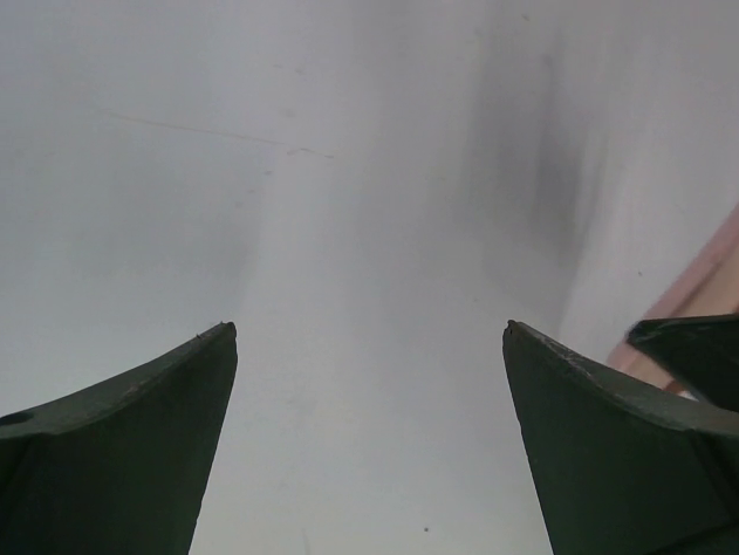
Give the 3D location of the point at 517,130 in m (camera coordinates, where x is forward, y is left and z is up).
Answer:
(0.336, -0.110, 0.110)

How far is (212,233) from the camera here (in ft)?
0.858

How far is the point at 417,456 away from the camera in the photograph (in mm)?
312

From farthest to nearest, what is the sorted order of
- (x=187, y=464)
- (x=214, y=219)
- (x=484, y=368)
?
(x=484, y=368) → (x=214, y=219) → (x=187, y=464)

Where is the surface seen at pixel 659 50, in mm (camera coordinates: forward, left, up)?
(387, -252, 196)

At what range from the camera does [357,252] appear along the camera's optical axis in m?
0.294

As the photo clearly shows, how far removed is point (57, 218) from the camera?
234 millimetres

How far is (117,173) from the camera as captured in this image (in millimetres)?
244

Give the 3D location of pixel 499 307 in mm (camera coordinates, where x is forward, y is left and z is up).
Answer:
(334, -96, -21)

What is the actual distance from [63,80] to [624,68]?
40.3cm

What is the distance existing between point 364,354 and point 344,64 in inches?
7.32

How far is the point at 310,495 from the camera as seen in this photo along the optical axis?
11.23 inches

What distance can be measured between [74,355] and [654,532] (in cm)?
26.1

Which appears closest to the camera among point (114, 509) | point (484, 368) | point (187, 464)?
point (114, 509)

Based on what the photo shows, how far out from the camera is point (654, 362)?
23.7 centimetres

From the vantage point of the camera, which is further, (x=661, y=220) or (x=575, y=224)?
(x=661, y=220)

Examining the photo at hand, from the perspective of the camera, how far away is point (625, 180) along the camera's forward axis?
0.377m

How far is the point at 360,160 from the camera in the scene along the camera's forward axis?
0.293 metres

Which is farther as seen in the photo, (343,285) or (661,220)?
(661,220)

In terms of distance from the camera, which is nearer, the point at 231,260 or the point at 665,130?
the point at 231,260

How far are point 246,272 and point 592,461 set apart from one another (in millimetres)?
219

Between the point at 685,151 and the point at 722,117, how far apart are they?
2.38 inches

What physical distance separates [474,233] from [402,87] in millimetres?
112
